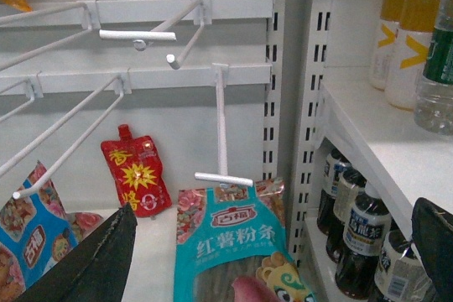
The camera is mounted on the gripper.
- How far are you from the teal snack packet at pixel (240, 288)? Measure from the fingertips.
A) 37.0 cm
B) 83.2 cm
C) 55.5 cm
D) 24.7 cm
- A
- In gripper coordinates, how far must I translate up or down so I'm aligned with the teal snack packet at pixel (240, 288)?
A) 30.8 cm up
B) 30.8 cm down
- B
